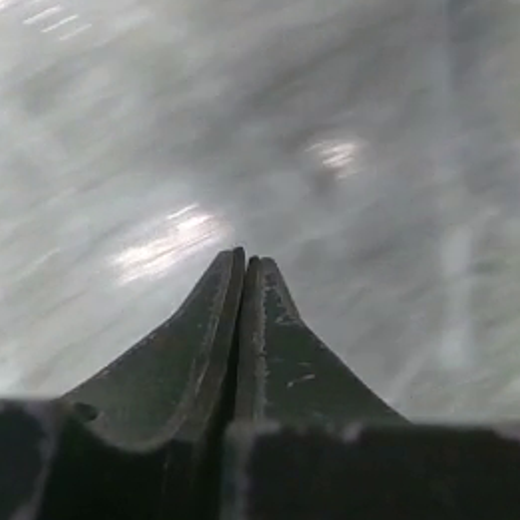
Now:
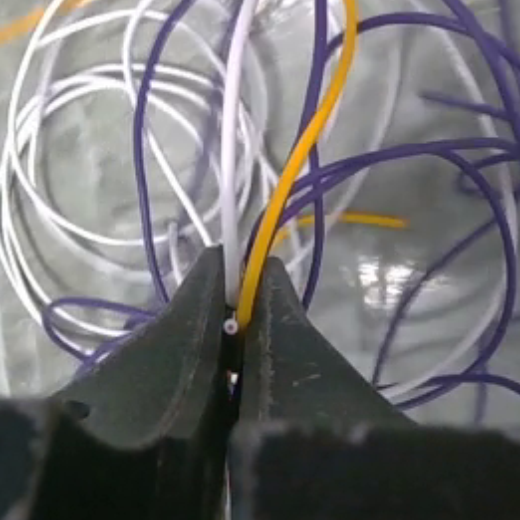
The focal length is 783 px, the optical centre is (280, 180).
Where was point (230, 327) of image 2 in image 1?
on the gripper
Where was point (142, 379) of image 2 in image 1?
on the gripper
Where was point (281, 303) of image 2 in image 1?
on the gripper
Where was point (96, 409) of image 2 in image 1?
on the gripper
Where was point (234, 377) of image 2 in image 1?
on the gripper
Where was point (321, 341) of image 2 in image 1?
on the gripper
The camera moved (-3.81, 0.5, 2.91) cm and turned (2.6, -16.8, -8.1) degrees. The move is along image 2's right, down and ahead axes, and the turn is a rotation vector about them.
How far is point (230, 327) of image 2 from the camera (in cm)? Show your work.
In image 1: it moves with the camera, so can't triangulate
Depth by eye ≈ 10.6 cm
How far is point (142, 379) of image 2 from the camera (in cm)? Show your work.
In image 1: it moves with the camera, so can't triangulate
Depth by eye ≈ 8.6 cm
